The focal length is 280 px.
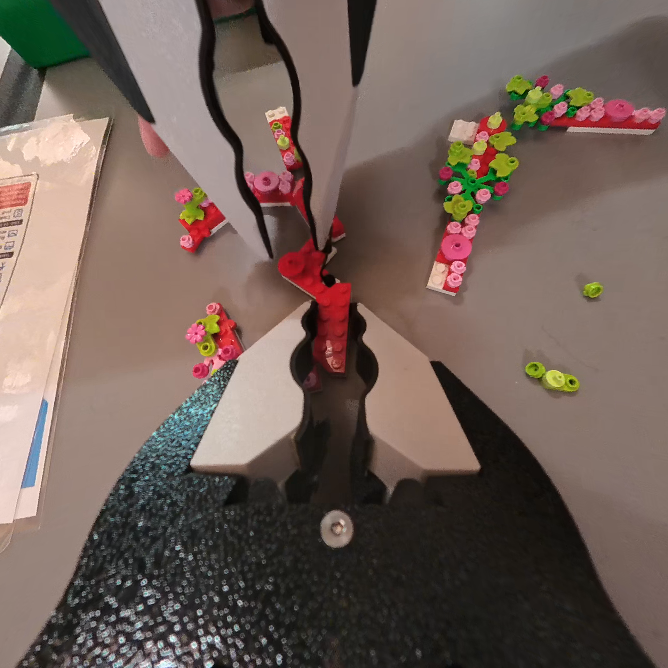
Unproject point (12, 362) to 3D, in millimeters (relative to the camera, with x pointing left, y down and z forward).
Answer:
(189, 17, 165)

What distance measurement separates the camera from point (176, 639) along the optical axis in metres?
0.038

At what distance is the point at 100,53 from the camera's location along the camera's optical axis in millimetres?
81

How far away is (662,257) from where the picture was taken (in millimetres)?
151

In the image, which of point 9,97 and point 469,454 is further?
point 9,97

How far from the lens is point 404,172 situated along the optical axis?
0.186 meters

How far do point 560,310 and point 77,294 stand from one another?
283mm

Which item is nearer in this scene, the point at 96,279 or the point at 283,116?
the point at 96,279

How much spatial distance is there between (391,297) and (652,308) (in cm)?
13.1

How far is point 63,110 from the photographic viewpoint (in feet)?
0.788

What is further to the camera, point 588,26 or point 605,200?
point 588,26

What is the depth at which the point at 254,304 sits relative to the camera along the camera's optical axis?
164 millimetres

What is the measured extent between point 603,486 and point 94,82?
0.457m

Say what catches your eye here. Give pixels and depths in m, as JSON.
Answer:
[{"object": "table", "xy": [139, 271], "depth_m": 0.179}, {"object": "bagged instruction booklet", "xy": [43, 289], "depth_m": 0.180}, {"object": "red studded plate", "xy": [332, 332], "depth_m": 0.140}, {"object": "small black joint", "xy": [327, 280], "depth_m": 0.154}]

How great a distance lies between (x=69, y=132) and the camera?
0.742 feet

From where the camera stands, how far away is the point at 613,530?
0.378 feet

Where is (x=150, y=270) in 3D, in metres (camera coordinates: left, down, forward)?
(0.117, -0.040, 0.178)

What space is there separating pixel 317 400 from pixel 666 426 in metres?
0.158
